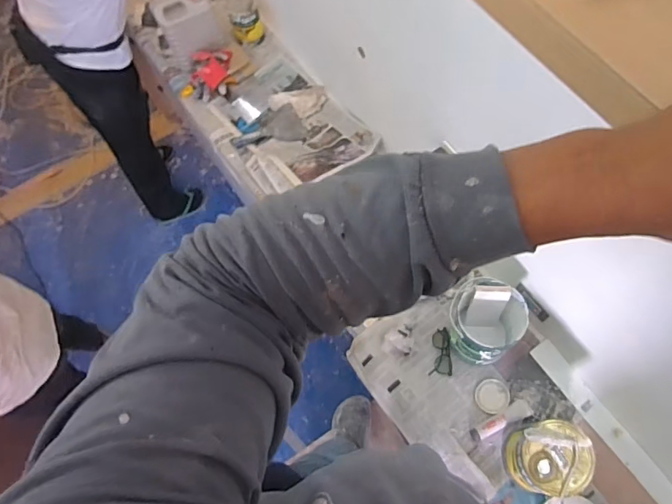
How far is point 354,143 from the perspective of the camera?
1.64 meters

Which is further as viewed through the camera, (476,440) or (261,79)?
(261,79)

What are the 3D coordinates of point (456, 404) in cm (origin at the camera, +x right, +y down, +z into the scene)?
(33.4, 42.2, 128.3)

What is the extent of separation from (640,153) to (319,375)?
2.20 meters

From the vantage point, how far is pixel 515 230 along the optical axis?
0.23 metres

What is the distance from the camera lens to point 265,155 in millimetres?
1640

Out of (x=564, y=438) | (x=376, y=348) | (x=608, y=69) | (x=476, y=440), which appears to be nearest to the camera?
(x=608, y=69)

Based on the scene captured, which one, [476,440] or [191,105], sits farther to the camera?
[191,105]

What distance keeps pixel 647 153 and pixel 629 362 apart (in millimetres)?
1106

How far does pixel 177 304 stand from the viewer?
0.27 meters

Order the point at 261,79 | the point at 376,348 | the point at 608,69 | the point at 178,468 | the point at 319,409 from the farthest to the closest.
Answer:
1. the point at 319,409
2. the point at 261,79
3. the point at 376,348
4. the point at 608,69
5. the point at 178,468

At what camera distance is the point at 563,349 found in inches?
50.55

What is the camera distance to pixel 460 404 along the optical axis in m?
1.28

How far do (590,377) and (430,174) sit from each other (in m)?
1.24

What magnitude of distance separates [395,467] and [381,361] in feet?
3.07

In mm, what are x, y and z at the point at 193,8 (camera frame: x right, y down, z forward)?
(-448, -783, 1695)

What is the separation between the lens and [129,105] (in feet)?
7.32

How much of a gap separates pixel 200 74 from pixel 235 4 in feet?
0.90

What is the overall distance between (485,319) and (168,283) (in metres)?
1.17

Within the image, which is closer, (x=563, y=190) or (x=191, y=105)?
(x=563, y=190)

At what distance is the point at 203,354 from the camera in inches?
9.69

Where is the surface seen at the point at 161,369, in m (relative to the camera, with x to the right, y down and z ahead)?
(-0.083, 0.058, 0.244)

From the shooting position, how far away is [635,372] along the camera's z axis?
108.0cm
